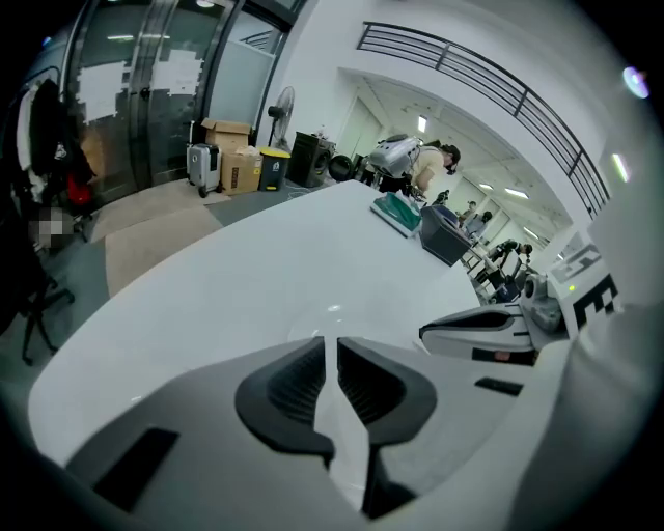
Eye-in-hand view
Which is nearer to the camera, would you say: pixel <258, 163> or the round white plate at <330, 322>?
The round white plate at <330, 322>.
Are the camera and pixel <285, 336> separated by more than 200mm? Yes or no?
No.
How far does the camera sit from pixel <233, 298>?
15.5cm.
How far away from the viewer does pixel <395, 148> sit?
102.7cm.
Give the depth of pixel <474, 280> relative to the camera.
258.5cm.
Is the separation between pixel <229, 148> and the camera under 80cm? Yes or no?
No.
